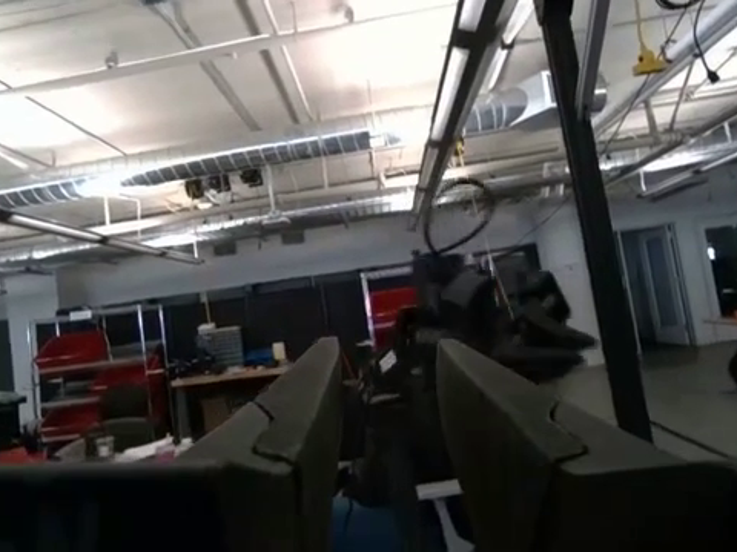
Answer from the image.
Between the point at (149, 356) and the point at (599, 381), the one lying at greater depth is the point at (599, 381).
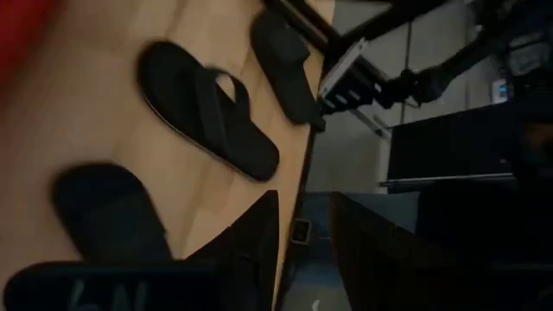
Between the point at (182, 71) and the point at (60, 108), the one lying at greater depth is the point at (182, 71).
